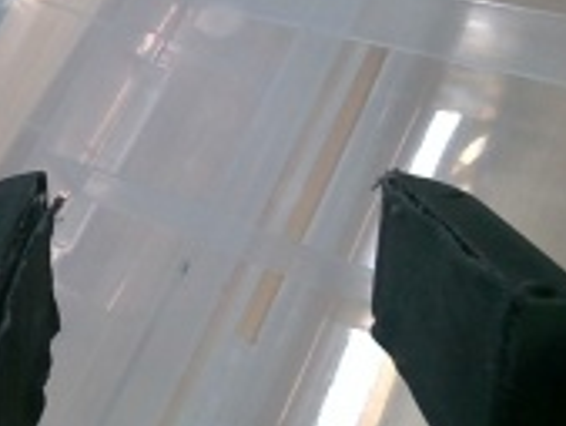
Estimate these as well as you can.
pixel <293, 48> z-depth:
13.9 inches
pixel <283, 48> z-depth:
14.0 inches
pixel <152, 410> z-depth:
11.6 inches
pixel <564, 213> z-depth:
12.4 inches
